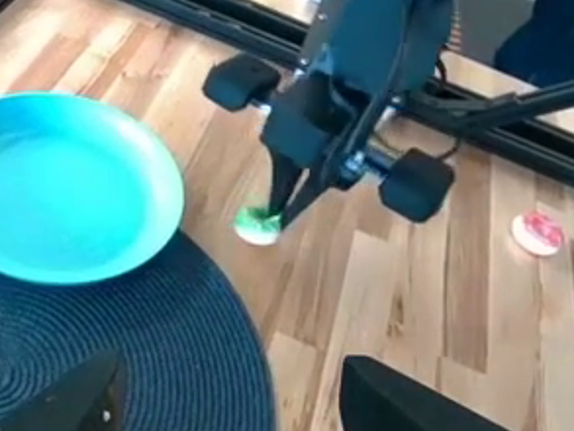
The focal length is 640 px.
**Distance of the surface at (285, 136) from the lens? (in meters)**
0.424 m.

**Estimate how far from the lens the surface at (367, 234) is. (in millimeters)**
619 mm.

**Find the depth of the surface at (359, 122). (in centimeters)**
43.2 cm.

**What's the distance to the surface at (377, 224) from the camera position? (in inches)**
24.9 in.

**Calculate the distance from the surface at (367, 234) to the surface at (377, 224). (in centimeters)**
1.9 cm.

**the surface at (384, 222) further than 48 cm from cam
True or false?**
True.

